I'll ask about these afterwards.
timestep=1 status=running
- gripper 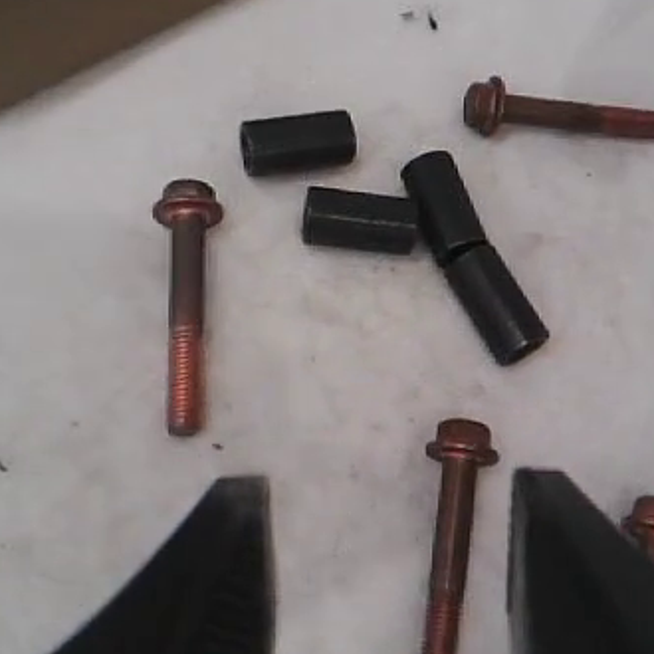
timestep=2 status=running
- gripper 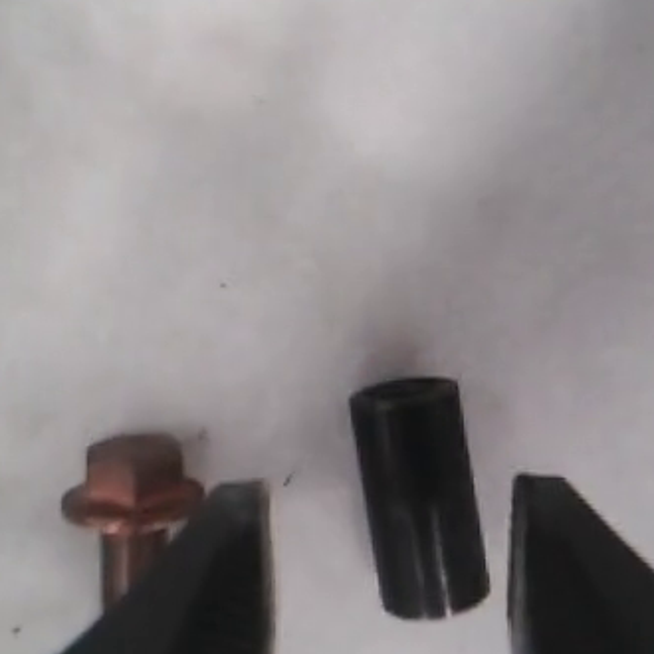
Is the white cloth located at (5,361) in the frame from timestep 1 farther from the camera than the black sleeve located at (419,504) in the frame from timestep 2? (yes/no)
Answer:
yes
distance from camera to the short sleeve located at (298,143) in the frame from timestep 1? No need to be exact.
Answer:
roughly 29 cm
